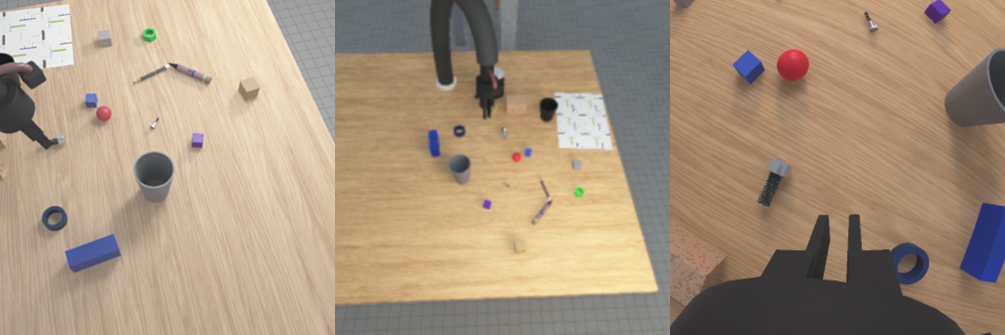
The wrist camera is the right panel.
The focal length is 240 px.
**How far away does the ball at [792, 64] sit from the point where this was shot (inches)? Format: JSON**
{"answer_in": 8.8}

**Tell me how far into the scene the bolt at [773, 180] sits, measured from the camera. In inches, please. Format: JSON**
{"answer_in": 9.2}

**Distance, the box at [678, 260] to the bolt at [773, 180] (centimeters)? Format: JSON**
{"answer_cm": 12.9}

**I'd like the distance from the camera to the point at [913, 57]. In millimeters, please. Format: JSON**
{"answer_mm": 273}

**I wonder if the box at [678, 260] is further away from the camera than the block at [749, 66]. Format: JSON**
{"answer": false}

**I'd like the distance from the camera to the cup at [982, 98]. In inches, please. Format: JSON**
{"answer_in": 7.6}

